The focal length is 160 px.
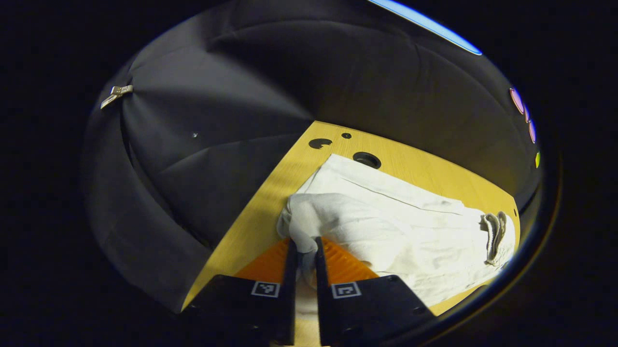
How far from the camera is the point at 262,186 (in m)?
0.202

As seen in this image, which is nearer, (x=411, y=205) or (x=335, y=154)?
(x=411, y=205)

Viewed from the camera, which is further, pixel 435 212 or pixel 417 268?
pixel 435 212

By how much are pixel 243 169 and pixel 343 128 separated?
28.9 cm

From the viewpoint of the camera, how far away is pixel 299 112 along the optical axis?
13.78 inches

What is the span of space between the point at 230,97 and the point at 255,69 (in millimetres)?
91

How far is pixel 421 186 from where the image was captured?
231 millimetres

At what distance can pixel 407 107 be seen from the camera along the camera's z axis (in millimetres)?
243

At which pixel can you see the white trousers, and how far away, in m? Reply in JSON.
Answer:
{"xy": [400, 226], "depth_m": 0.145}

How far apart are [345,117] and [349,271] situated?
353 millimetres

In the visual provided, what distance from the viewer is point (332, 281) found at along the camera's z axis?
6.7 cm

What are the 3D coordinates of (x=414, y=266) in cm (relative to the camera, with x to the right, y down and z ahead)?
(11.0, 10.7, 10.4)

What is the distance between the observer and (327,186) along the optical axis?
7.84 inches

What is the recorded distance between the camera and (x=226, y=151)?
1.158 ft

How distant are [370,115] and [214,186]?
445 mm

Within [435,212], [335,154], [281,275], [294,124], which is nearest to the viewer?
[281,275]

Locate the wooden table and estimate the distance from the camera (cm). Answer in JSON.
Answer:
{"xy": [435, 168], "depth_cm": 27.7}

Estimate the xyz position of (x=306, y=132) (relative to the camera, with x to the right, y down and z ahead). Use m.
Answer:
(-0.004, -0.112, 0.337)

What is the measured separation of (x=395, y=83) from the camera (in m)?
0.205
